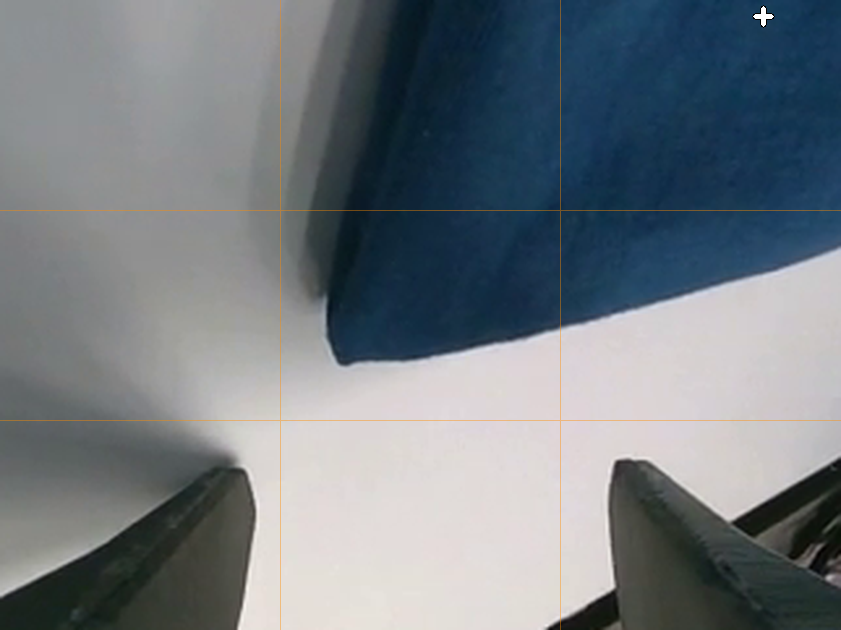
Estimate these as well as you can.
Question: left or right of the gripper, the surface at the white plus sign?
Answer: Right

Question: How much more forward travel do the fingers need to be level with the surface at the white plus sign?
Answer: 1.5 inches

